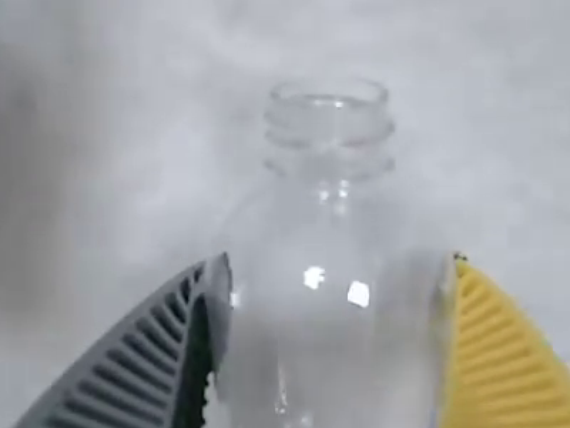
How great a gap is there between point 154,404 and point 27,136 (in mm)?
58

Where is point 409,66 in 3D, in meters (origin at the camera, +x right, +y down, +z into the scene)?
(0.022, -0.026, 0.111)

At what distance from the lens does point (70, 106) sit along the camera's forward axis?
116 mm

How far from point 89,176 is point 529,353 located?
0.270ft

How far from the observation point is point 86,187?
12.4 cm

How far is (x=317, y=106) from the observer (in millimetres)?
114

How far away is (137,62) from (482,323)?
73 mm

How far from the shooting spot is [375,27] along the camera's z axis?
0.108 meters

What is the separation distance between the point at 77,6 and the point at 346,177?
2.17 inches

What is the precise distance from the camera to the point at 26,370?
5.72 inches

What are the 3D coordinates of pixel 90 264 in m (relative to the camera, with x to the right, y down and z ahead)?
(-0.039, 0.010, 0.132)

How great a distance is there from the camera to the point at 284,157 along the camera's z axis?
117 millimetres

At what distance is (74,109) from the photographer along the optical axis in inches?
4.59

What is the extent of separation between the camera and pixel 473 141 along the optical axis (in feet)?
0.382
